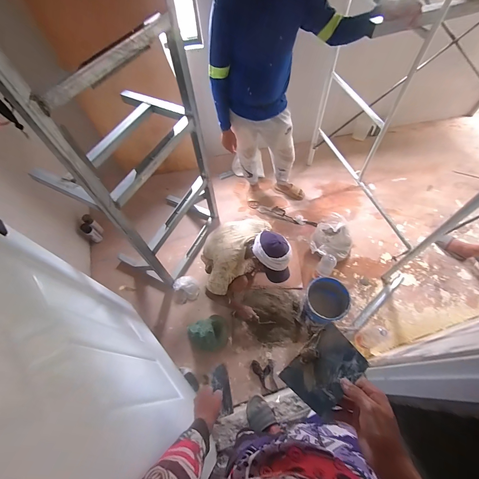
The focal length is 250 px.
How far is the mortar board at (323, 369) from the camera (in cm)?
45.6
